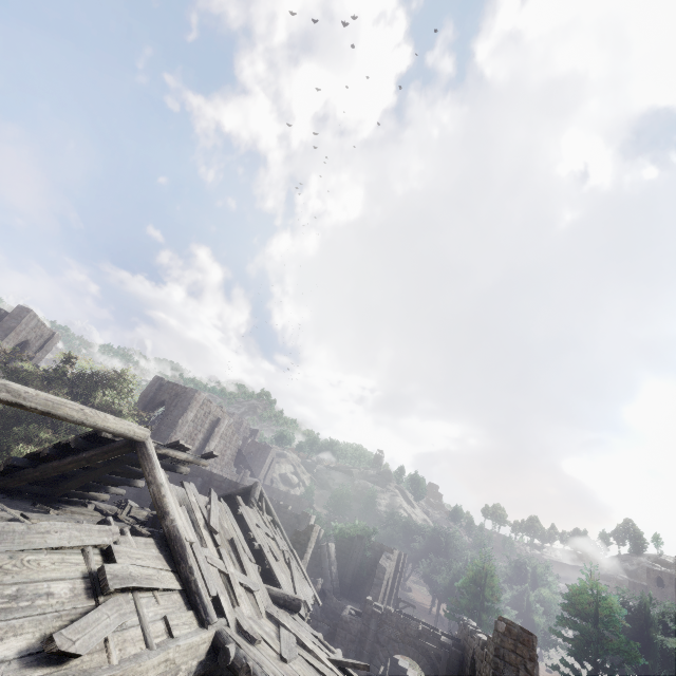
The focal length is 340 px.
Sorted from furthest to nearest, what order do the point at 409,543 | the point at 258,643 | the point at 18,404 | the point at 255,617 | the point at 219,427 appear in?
the point at 409,543 > the point at 219,427 > the point at 255,617 > the point at 258,643 > the point at 18,404

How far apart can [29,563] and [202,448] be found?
1236 inches

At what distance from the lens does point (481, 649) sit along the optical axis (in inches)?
572

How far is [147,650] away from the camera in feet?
19.0

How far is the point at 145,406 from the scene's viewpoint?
32.4 m

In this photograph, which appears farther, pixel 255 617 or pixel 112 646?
pixel 255 617

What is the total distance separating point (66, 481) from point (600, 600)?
40295 mm

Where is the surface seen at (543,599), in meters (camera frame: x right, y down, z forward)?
(27.29, 34.73, 44.91)

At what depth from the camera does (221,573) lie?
9094 millimetres

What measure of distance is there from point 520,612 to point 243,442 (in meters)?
48.2

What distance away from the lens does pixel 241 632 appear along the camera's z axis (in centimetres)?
796

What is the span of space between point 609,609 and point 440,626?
2927cm

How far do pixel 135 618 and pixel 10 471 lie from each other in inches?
294

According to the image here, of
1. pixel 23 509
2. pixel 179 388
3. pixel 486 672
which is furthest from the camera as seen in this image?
pixel 179 388

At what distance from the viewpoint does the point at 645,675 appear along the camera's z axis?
39.5 m

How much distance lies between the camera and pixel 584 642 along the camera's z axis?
28250 millimetres

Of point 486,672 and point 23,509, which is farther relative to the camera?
point 486,672

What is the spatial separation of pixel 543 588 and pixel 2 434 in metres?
64.2

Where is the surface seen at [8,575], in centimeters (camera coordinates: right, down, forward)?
(-454, 327, 467)

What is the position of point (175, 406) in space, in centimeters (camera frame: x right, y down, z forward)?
(-1510, 634, 3147)

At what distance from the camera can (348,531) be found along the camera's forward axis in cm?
4066

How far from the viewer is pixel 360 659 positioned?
61.8ft

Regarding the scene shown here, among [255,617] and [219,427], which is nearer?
[255,617]
